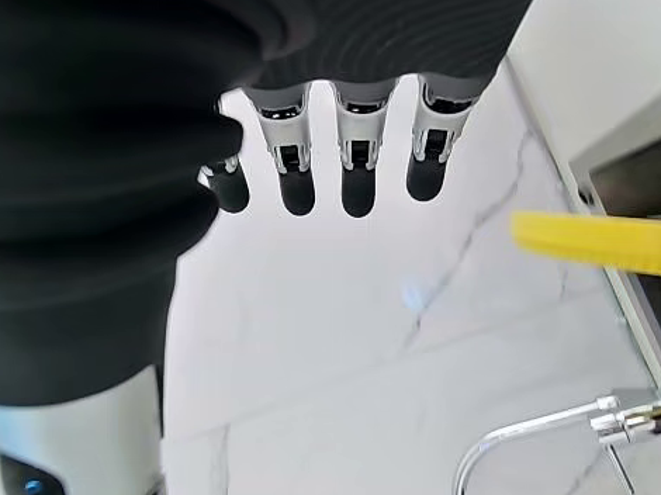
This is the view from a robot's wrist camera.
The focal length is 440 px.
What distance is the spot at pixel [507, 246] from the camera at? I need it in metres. 0.635 metres
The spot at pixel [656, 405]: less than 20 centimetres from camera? no
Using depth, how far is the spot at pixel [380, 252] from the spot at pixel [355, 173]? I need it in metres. 0.516 metres
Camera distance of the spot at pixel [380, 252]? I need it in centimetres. 69.7 centimetres
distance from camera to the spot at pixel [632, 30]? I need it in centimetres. 26.5 centimetres
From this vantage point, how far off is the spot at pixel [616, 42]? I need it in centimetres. 29.4 centimetres
